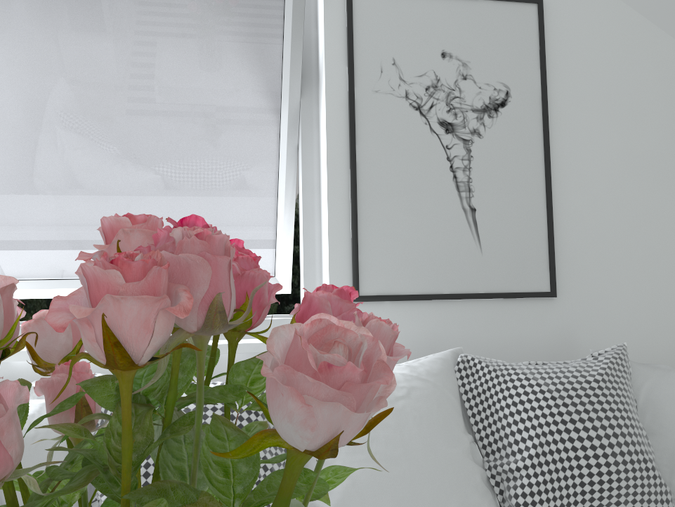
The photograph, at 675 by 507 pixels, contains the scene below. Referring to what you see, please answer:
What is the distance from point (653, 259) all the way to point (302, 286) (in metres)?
1.27

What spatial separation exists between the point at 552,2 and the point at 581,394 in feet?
4.71

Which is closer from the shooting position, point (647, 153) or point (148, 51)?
point (148, 51)

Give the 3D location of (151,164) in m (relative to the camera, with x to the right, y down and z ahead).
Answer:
(-0.67, -0.32, 2.23)

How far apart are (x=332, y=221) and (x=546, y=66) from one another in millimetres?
960

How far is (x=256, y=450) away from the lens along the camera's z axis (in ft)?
0.87

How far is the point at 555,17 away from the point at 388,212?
964 millimetres

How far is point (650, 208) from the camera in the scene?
2.26m

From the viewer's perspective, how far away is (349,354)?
0.89ft

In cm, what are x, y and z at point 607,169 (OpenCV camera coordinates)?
(98, -30, 224)

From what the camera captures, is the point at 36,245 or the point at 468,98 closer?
the point at 468,98

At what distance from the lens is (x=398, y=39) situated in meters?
2.12

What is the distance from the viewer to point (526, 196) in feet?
7.11

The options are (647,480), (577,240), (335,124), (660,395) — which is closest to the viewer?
(647,480)

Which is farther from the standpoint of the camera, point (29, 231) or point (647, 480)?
point (29, 231)

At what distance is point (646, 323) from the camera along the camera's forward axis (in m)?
2.23

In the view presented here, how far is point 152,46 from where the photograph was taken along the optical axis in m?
2.07

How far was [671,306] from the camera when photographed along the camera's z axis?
2250mm

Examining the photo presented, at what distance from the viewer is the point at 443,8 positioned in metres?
2.16

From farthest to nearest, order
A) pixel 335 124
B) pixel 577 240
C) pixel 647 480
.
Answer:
pixel 577 240 > pixel 335 124 > pixel 647 480

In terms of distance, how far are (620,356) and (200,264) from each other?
1.68 metres

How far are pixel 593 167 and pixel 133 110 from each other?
5.37 ft

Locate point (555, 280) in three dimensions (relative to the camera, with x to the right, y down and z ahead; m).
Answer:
(0.76, 0.10, 2.16)
